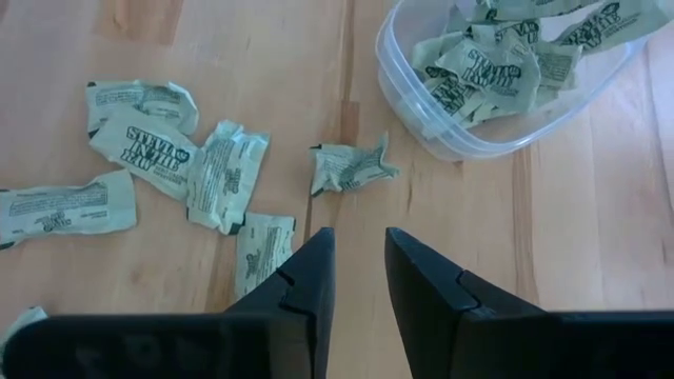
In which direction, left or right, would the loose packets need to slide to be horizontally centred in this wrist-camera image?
Right
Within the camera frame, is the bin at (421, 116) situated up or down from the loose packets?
Up
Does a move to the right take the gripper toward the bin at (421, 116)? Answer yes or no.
Yes
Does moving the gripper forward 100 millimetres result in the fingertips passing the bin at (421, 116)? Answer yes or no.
Yes
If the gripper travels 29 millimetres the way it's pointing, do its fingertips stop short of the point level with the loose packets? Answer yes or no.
Yes
